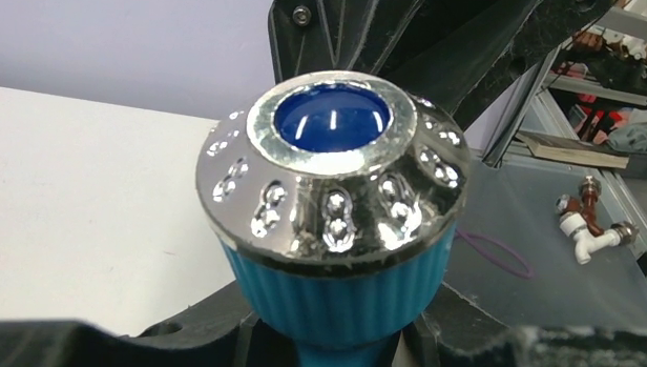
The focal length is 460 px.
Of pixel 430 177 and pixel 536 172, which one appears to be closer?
pixel 430 177

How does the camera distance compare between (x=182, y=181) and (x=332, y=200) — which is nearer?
(x=332, y=200)

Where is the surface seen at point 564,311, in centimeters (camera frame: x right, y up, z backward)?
(34.0, -18.1, -60.9)

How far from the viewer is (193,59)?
2.563 feet

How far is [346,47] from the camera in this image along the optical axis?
149mm

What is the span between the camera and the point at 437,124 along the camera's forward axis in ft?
0.240

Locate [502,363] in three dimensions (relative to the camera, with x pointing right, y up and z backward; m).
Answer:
(0.013, -0.013, -0.032)

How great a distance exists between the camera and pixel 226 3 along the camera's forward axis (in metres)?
0.719

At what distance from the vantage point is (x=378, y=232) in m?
0.062

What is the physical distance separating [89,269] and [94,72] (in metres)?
0.399

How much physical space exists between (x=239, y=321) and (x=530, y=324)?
1.999 feet

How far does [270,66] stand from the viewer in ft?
2.564

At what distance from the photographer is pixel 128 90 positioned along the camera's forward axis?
2.710 ft

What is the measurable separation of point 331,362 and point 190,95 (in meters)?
0.798

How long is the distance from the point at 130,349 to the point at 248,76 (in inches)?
31.03

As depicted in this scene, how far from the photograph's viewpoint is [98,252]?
22.65 inches

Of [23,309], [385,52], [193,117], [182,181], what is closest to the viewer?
[385,52]

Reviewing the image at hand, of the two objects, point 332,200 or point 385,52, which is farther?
point 385,52

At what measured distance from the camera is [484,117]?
2.671 ft

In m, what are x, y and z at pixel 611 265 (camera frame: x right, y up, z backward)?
(0.465, -0.132, -0.690)

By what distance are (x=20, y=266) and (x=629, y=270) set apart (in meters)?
0.849

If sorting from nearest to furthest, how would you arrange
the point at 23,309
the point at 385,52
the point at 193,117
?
the point at 385,52, the point at 23,309, the point at 193,117

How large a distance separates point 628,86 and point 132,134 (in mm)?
1291
